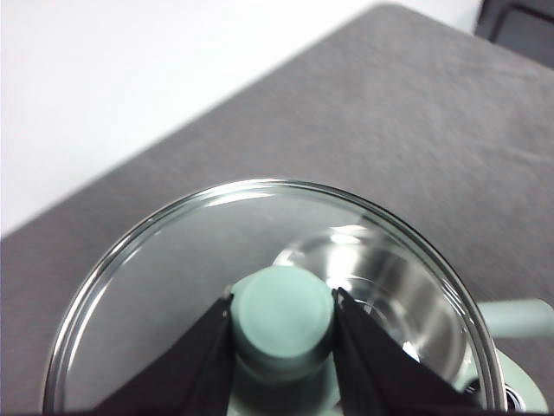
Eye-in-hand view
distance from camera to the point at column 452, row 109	65 cm
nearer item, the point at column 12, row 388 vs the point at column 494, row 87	the point at column 12, row 388
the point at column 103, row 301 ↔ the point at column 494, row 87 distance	72 cm
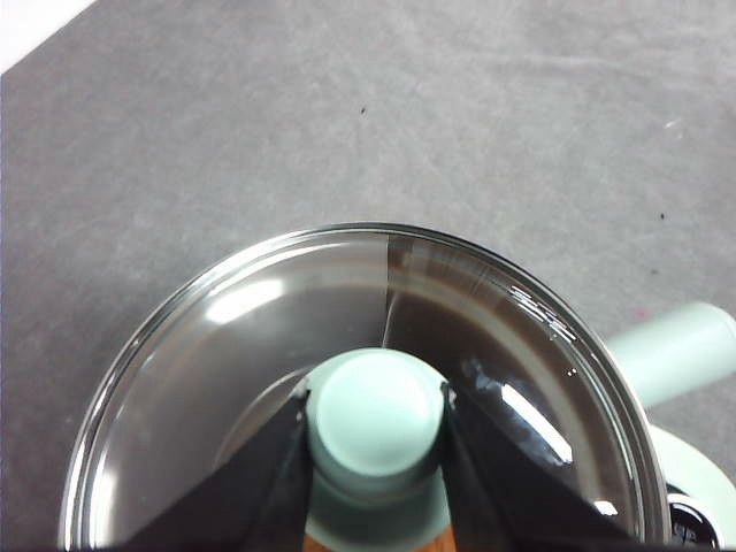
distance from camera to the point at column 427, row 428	10 cm
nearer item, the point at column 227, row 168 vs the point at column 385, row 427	the point at column 385, row 427
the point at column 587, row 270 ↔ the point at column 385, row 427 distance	29 cm
